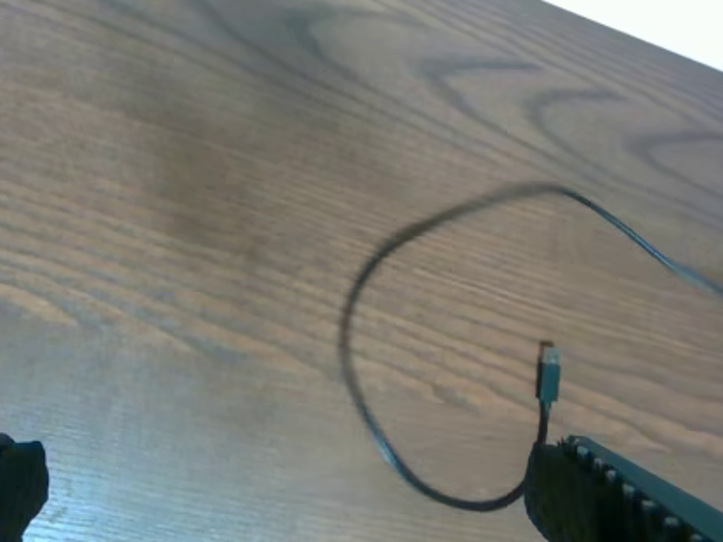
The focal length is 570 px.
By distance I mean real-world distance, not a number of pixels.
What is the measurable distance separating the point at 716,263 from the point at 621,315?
116 millimetres

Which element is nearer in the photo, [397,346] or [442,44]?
[397,346]

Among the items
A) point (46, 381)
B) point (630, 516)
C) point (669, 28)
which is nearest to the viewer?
point (630, 516)

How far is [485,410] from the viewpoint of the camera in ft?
1.38

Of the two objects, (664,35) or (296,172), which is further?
(664,35)

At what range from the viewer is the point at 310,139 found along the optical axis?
40.3 cm

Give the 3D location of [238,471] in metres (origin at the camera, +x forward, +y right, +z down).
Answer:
(0.349, -0.078, 0.127)

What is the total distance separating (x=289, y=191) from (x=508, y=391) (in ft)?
0.71

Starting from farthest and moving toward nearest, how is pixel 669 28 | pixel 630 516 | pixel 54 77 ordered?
pixel 669 28 → pixel 54 77 → pixel 630 516

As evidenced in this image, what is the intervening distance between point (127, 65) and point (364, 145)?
0.17m

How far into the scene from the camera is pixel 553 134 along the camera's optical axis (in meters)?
0.48

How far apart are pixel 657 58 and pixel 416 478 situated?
1.406 feet

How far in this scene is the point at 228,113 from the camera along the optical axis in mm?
384

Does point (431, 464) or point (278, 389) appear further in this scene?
point (431, 464)

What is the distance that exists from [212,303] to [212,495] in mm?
120

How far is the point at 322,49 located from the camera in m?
0.42

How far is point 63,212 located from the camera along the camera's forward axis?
1.094 feet

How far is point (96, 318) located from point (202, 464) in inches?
4.42

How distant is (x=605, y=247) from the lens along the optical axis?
1.584 ft

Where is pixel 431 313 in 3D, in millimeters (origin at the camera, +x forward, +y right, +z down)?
(416, 49, 31)

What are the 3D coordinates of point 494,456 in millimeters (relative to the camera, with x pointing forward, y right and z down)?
(416, 93, 132)

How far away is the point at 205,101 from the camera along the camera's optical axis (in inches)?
14.93

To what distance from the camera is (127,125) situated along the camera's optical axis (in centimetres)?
35.7
